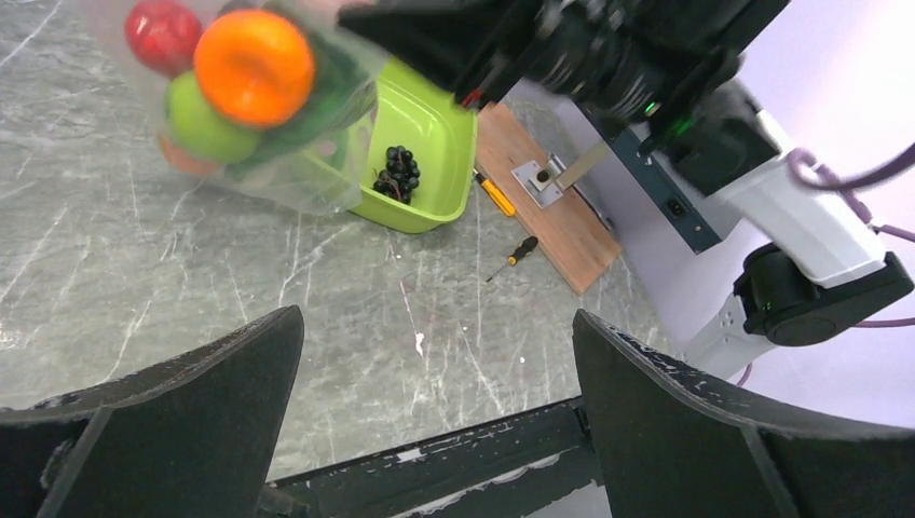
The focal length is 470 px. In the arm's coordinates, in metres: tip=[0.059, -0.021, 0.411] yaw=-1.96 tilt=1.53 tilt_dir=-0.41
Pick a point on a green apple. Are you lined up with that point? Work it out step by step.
Green apple: pixel (210, 137)
Spot straight below the gripper: (210, 499)
Error right in the picture: about -0.103 m
Error up in the picture: about 0.219 m
Picture right, in the arm's axes = (cos(yaw), sin(yaw)) = (cos(-1.96), sin(-1.96)) = (-0.379, -0.925)
Picture up, in the arm's axes = (-sin(yaw), cos(yaw)) = (0.925, -0.379)
Move = error right * picture right + error up * picture up = -0.103 * (-0.379, -0.925) + 0.219 * (0.925, -0.379) = (0.242, 0.012) m
Goal = tip + move = (0.059, -0.021) + (0.242, 0.012) = (0.301, -0.009) m
Length of the move = sqrt(0.242^2 + 0.012^2) = 0.242 m
Lined up (within 0.02 m)? 0.242 >= 0.02, so no
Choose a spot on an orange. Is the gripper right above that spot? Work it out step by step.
Orange: pixel (253, 54)
Spot straight below the gripper: (210, 499)
Error right in the picture: about -0.092 m (measured parallel to the ground, though from here the point appears right of the landing spot)
Error up in the picture: about 0.219 m
Picture right, in the arm's axes = (cos(yaw), sin(yaw)) = (cos(-1.96), sin(-1.96)) = (-0.379, -0.925)
Picture up, in the arm's axes = (-sin(yaw), cos(yaw)) = (0.925, -0.379)
Move = error right * picture right + error up * picture up = -0.092 * (-0.379, -0.925) + 0.219 * (0.925, -0.379) = (0.237, 0.002) m
Goal = tip + move = (0.059, -0.021) + (0.237, 0.002) = (0.296, -0.019) m
Length of the move = sqrt(0.237^2 + 0.002^2) = 0.237 m
Lined up (within 0.02 m)? 0.237 >= 0.02, so no
